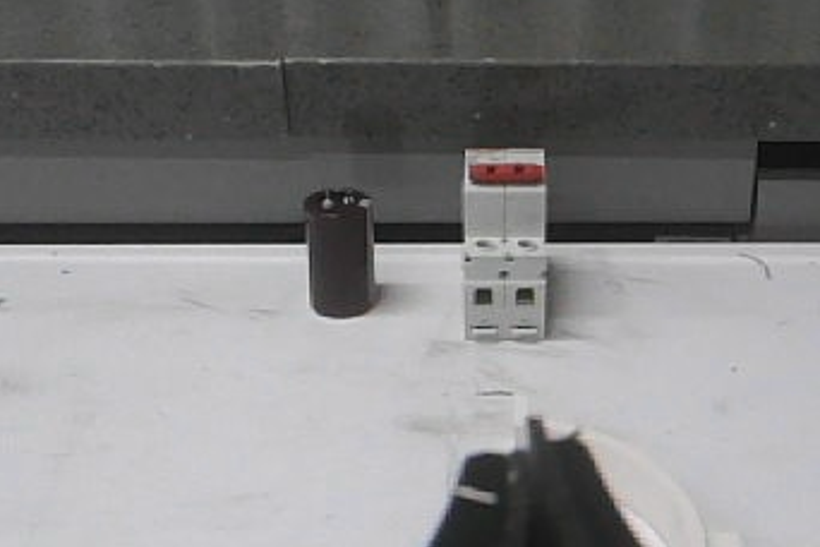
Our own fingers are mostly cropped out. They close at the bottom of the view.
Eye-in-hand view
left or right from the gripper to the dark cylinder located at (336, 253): left
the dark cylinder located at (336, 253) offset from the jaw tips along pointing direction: 37.8 cm
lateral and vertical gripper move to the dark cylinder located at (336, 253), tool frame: 8.2 cm to the left; 12.6 cm down
